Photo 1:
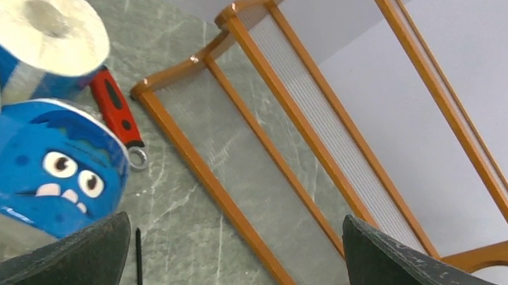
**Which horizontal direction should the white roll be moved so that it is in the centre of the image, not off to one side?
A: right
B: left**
A

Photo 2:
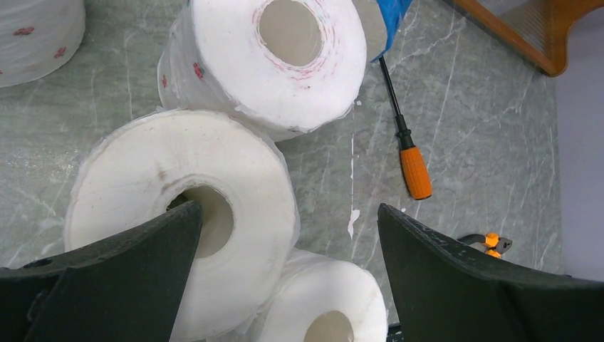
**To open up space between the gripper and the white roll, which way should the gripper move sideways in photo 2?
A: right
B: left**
A

